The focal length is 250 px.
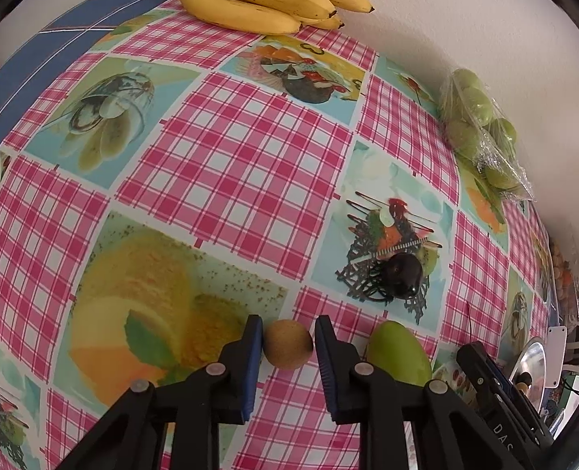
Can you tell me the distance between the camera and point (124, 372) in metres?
0.10

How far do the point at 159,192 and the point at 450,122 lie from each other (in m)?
0.29

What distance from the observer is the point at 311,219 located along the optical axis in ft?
0.50

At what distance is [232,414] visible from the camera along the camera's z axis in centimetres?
5.6

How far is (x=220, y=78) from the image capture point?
16.3 centimetres

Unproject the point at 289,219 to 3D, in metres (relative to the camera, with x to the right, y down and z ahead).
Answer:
(0.000, -0.009, 0.147)

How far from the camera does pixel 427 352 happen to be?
5.98 inches

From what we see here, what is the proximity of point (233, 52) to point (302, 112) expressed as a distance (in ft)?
0.31

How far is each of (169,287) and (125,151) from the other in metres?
0.09

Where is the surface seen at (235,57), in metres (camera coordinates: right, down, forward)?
(-0.047, -0.159, 0.176)

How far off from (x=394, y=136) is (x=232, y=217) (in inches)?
6.36

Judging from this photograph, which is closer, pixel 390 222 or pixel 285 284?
pixel 285 284

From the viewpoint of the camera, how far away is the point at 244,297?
0.13 m

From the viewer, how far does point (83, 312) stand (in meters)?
0.10

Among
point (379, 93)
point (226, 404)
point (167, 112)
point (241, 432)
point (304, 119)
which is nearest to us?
point (226, 404)

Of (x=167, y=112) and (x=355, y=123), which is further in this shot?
(x=355, y=123)

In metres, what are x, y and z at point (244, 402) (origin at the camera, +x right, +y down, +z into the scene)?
(-0.013, 0.048, 0.059)

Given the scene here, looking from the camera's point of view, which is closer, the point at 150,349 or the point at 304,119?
the point at 150,349

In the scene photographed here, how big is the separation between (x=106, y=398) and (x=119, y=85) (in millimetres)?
221

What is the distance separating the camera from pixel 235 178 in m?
0.14

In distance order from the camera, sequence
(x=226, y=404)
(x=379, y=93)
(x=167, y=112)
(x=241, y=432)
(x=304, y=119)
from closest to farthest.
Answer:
(x=226, y=404) → (x=241, y=432) → (x=167, y=112) → (x=304, y=119) → (x=379, y=93)

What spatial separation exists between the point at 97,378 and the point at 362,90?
0.31 meters

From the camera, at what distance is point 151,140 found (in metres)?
0.14
